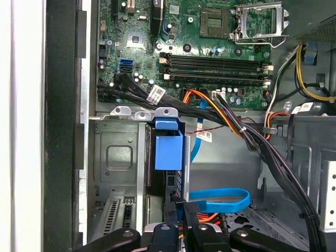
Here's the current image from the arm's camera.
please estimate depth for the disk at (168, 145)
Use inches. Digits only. 6.8
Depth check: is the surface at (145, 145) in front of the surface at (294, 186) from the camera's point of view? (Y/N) Y
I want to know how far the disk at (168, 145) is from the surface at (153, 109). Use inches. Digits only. 3.5
